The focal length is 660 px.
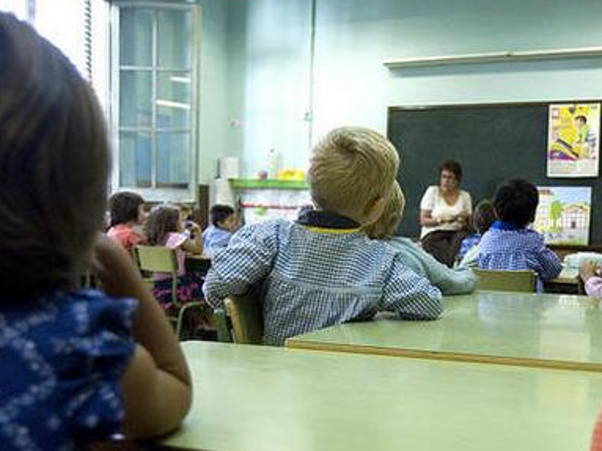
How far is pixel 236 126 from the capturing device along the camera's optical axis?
23.0 feet

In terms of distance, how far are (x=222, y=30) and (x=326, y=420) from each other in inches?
263

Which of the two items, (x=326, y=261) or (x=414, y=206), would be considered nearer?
(x=326, y=261)

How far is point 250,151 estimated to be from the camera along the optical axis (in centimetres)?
698

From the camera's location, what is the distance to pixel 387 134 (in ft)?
20.1

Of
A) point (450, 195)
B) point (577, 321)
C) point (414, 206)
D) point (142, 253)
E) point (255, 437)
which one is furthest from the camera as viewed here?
point (414, 206)

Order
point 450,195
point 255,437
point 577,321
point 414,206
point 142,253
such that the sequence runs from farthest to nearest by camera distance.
1. point 414,206
2. point 450,195
3. point 142,253
4. point 577,321
5. point 255,437

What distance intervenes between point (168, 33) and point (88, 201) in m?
6.15

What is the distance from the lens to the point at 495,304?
1.74 m

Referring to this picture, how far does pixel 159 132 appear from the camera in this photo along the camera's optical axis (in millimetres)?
6327

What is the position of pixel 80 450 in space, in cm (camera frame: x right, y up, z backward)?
(-20, -20, -64)

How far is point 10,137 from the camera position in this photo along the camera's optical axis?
0.58 metres

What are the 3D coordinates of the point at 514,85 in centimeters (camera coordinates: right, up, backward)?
(189, 124, -559)

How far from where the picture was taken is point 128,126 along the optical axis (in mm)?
6359

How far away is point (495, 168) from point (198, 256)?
2.86 m

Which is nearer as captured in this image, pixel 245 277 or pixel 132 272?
pixel 132 272

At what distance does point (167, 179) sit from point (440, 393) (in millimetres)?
5812

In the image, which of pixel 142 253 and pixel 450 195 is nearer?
pixel 142 253

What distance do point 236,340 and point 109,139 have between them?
3.09ft

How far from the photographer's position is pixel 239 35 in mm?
6984

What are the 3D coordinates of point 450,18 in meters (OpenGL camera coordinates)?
(1.38, 1.92, -5.88)

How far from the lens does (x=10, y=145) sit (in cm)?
58

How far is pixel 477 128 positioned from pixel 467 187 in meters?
0.54
